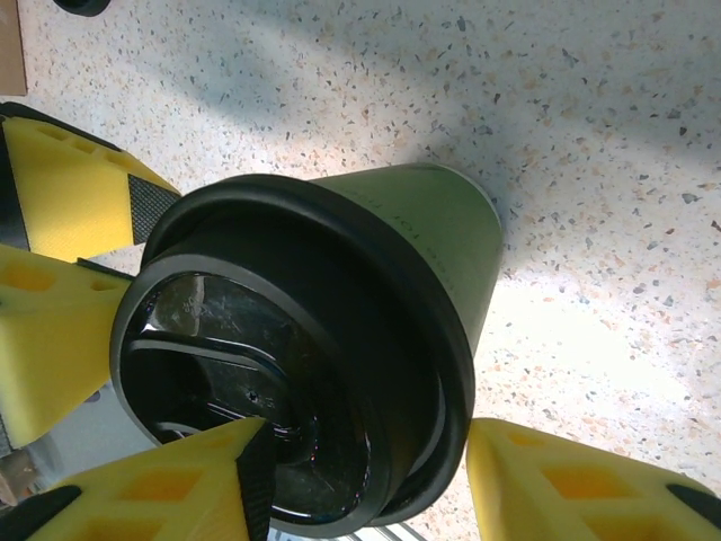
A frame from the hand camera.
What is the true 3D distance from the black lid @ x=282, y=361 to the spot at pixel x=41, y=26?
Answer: Around 36.2 cm.
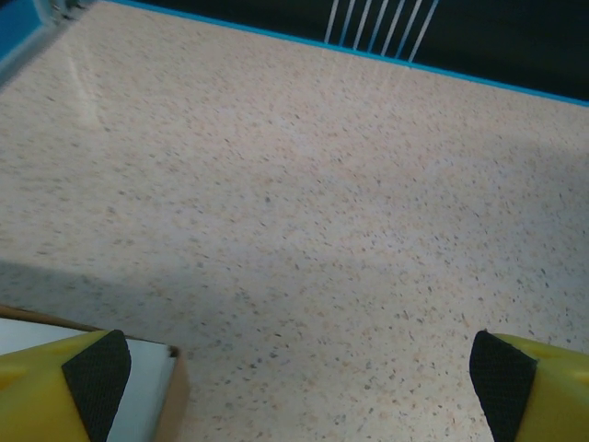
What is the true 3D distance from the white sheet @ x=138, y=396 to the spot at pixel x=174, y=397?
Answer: Around 2.2 cm.
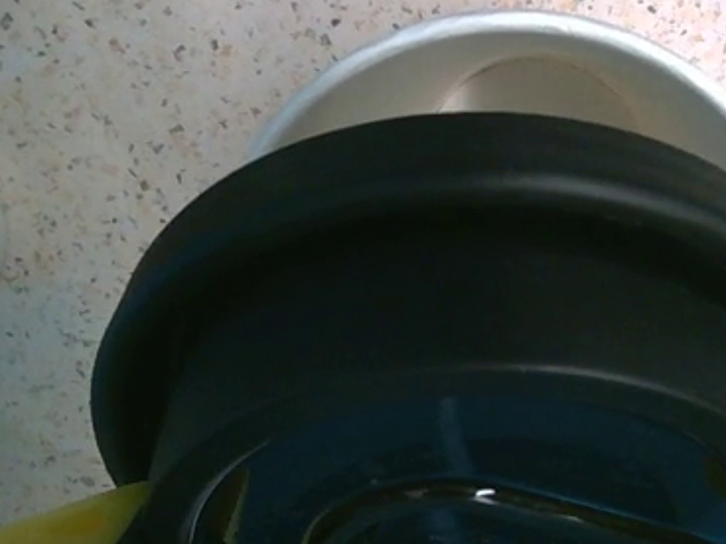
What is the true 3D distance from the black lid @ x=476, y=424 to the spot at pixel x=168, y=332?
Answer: Around 3.3 cm.
